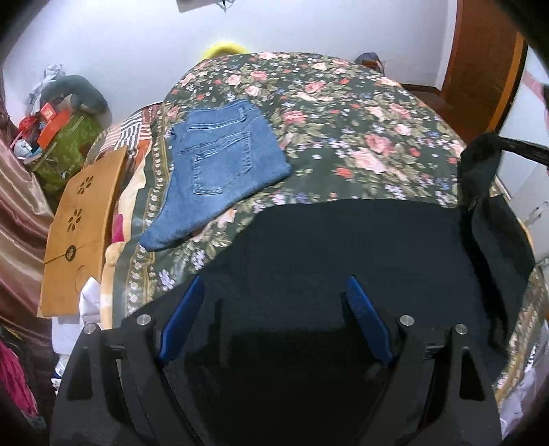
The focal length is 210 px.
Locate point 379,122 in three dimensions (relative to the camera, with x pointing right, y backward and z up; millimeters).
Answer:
(209, -355, 200)

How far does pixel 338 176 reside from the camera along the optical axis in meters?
0.241

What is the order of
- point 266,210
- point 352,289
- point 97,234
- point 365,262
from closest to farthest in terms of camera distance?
point 352,289 < point 365,262 < point 266,210 < point 97,234

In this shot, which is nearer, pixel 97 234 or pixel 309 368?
pixel 309 368

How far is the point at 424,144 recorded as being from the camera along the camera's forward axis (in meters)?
0.319

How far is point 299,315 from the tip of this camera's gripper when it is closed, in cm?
3.5

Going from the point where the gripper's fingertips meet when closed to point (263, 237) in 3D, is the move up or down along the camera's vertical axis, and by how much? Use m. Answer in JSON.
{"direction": "up", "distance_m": 0.021}

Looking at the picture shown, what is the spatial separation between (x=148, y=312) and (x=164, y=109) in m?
0.626

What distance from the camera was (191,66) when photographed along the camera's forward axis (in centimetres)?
100.6

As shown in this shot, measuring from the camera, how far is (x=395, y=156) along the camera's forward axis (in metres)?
0.292

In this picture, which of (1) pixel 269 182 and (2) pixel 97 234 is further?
(2) pixel 97 234

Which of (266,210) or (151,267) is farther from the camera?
(151,267)

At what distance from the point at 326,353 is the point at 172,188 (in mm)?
342

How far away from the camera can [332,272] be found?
0.505 ft

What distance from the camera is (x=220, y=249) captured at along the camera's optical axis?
21.8cm

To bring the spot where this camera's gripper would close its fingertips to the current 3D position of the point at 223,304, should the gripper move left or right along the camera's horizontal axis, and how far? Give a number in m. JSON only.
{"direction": "left", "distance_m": 0.040}

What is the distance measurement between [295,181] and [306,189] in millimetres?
17

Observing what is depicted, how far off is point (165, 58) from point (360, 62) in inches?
52.71

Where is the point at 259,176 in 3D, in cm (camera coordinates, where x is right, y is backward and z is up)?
(-2.1, -26.3, 5.8)

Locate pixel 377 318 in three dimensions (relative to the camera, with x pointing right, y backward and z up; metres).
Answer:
(0.041, -0.071, -0.039)

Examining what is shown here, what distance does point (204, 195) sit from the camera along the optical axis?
306mm

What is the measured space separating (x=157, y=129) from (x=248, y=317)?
0.555m

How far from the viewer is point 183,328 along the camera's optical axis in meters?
0.076

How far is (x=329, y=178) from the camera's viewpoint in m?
0.239

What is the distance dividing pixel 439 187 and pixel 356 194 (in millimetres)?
182

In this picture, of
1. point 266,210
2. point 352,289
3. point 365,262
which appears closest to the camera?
point 352,289

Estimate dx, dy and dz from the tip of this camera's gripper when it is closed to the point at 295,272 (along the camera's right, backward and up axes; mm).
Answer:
(15, -26, -3)
